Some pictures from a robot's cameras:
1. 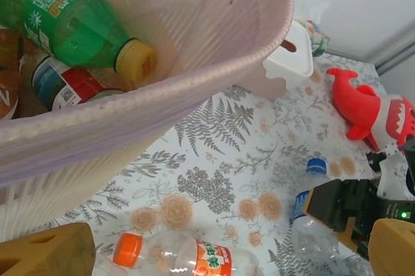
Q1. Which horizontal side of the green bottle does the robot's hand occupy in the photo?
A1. Right.

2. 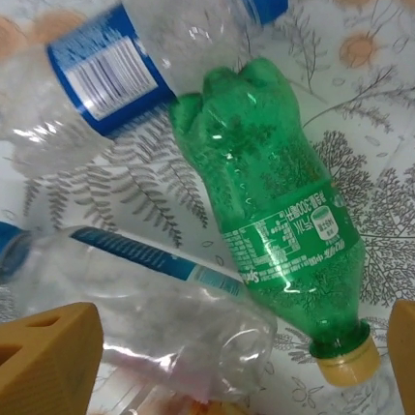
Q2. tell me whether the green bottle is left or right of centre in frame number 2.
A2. Right.

